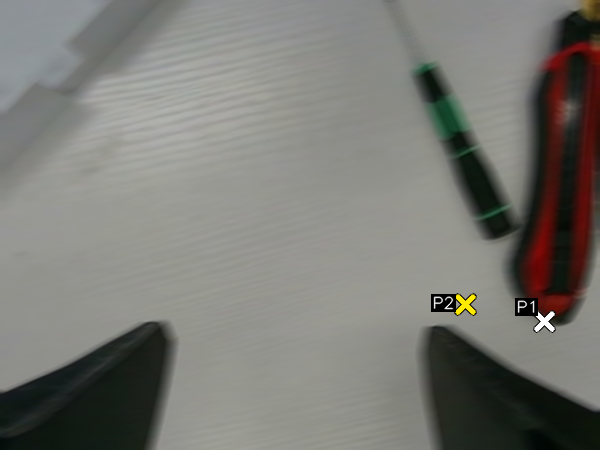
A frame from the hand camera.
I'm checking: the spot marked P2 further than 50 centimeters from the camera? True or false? False
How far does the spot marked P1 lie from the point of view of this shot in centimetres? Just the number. 30.5
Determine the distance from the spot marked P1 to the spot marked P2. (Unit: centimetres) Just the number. 4.5
